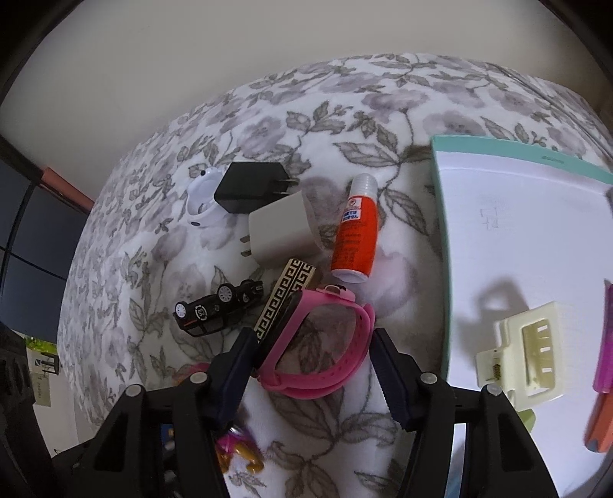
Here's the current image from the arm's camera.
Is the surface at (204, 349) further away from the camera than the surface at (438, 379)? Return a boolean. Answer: True
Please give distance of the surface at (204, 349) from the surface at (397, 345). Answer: Approx. 14.4 cm
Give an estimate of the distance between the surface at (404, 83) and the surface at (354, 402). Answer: Approx. 31.4 cm
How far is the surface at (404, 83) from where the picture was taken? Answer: Approx. 19.4 cm
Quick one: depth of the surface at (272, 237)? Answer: Approx. 14.7 cm
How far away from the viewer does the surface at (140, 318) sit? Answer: Approx. 21.1 cm
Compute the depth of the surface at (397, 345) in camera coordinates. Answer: Approx. 12.4 cm
